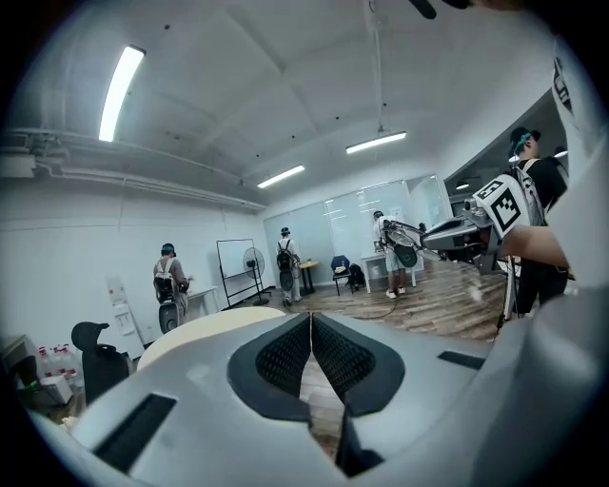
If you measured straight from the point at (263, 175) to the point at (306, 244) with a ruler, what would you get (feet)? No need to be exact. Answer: 8
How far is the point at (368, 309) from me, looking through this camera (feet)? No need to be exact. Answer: 7
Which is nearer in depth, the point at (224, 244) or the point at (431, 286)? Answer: point at (431, 286)
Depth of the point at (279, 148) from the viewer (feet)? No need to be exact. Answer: 10
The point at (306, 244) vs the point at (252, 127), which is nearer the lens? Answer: point at (252, 127)
